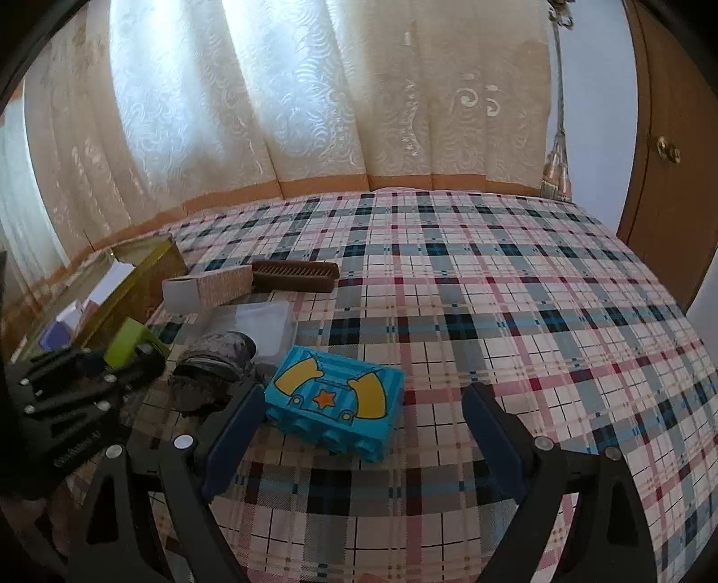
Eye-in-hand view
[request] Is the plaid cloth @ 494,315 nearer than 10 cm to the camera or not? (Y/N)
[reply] N
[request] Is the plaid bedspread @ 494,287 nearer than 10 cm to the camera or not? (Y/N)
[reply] N
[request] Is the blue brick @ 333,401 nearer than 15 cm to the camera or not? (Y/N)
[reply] Y
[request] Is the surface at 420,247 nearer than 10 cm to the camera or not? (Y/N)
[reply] N
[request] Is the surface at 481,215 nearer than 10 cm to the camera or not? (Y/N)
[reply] N
